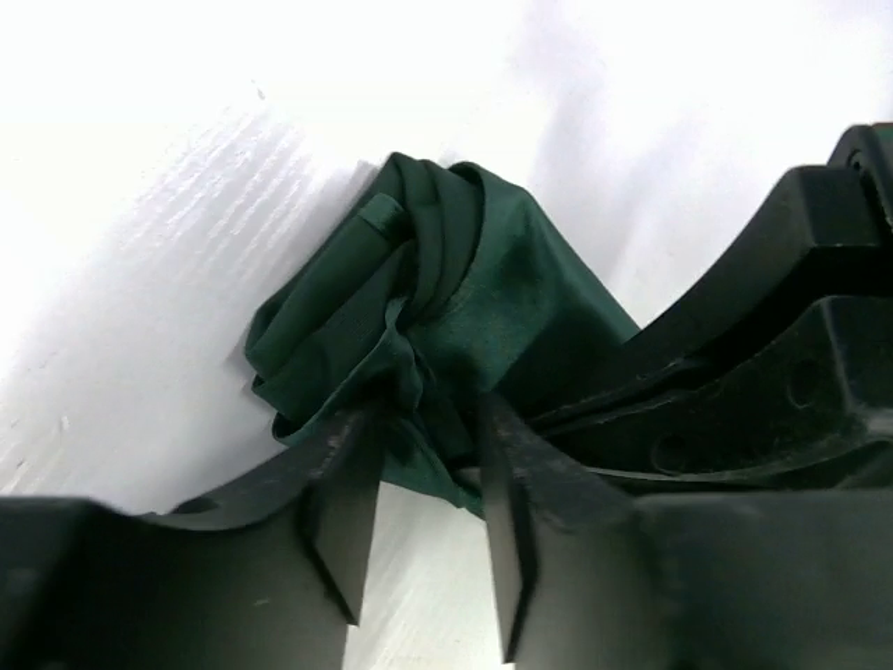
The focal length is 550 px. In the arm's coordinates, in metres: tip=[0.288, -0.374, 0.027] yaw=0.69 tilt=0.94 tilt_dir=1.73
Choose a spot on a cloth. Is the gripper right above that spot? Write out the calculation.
Cloth: pixel (444, 293)
Going straight down, the gripper lands at: (425, 401)
Offset right in the picture ≈ 0.005 m
Offset up in the picture ≈ 0.030 m
Picture right, in the arm's axes = (cos(yaw), sin(yaw)) = (cos(0.69), sin(0.69)) = (0.771, 0.637)
Picture up, in the arm's axes = (-sin(yaw), cos(yaw)) = (-0.637, 0.771)
Move = offset right * picture right + offset up * picture up = 0.005 * (0.771, 0.637) + 0.030 * (-0.637, 0.771) = (-0.015, 0.026) m
New position = tip + move = (0.288, -0.374) + (-0.015, 0.026) = (0.273, -0.348) m
Distance to move = sqrt((-0.015)^2 + 0.026^2) = 0.030 m
Lined up (within 0.02 m)? 0.030 >= 0.02, so no
